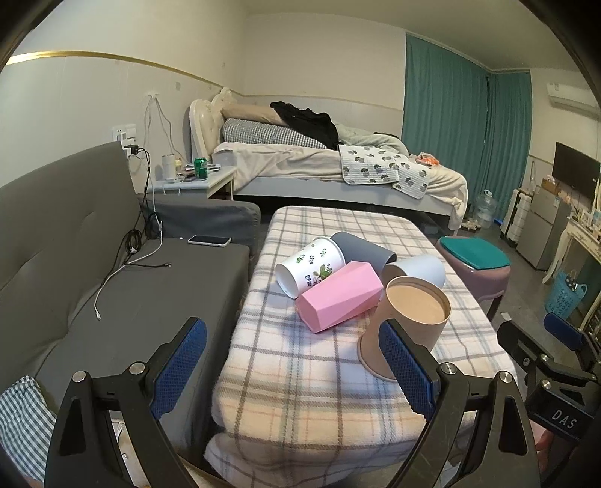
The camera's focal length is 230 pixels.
For this image, determine the depth of point (378, 379). (Unit: m) Roughly is fine.
=> 0.2
How far would I have to move to get from point (316, 93) to point (458, 233) in a straight line? (Unit: m) Roughly is fine.
=> 2.3
Is the gap between the camera and point (256, 301) smaller than 0.6 m? (yes/no)
=> yes
